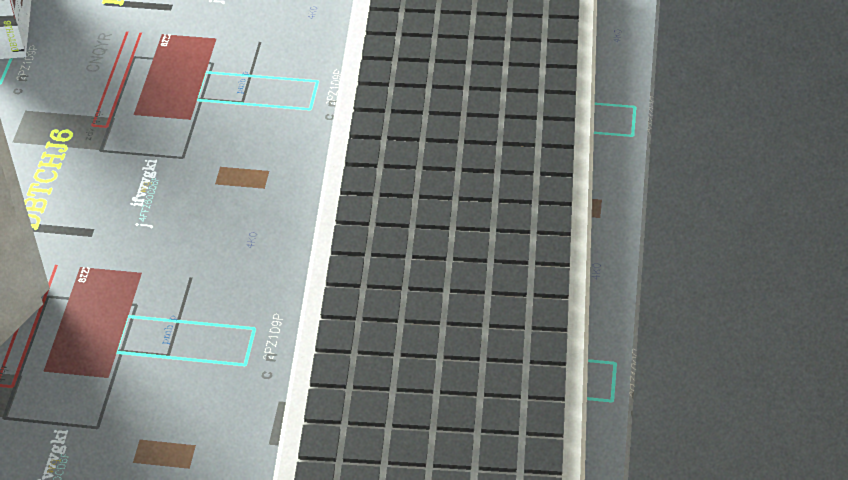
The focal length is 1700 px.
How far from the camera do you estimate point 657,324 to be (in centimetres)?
172.3

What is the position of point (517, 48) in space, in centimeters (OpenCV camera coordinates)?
(4.8, -9.9, 87.6)

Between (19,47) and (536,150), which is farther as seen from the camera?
(19,47)

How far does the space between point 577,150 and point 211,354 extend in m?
0.206

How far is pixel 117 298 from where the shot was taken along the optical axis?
0.794 meters

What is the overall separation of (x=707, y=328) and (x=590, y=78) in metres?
0.894

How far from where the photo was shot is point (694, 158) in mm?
1875

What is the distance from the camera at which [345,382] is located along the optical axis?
738 millimetres

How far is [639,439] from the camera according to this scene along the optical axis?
1631mm

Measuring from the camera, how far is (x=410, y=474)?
706 millimetres

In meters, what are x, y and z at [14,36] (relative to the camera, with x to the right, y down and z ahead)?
(-0.215, -0.107, 0.892)

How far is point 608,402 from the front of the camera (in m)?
0.749

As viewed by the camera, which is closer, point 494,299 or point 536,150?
point 494,299

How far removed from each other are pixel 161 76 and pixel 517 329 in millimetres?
257

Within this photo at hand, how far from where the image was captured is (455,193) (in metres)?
0.814

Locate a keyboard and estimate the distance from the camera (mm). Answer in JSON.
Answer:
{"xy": [451, 249], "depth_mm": 791}

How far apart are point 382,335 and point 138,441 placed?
116 millimetres

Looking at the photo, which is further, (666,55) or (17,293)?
(666,55)
